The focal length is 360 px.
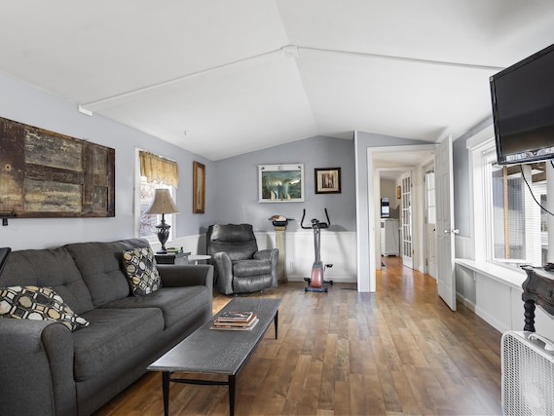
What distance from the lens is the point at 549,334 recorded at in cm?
252

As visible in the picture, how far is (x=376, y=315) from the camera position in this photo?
3.89 metres

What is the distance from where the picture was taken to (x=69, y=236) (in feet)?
10.0

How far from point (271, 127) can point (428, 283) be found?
3.38m

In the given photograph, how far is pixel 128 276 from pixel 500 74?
3.08 meters

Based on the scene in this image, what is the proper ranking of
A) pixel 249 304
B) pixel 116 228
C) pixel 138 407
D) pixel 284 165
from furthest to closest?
pixel 284 165
pixel 116 228
pixel 249 304
pixel 138 407

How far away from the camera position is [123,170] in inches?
148

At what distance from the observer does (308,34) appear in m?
2.64

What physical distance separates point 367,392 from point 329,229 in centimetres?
386

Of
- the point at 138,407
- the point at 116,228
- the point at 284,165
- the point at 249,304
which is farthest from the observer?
the point at 284,165

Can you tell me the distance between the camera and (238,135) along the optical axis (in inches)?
204

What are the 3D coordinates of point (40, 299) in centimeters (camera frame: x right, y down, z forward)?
(-132, 51, 204)

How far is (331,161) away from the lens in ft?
19.8

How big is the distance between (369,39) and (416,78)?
752mm

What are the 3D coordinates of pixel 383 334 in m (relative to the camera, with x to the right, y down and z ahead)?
(0.97, 1.16, 3.24)

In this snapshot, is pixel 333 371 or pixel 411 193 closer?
pixel 333 371

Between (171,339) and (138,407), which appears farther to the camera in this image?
(171,339)

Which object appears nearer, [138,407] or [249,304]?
[138,407]

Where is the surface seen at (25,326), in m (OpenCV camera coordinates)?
(-1.14, 0.54, 1.66)

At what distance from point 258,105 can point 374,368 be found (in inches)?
118

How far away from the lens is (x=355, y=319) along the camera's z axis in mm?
3764

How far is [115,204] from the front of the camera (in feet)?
11.9

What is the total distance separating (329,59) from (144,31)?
1.48 metres
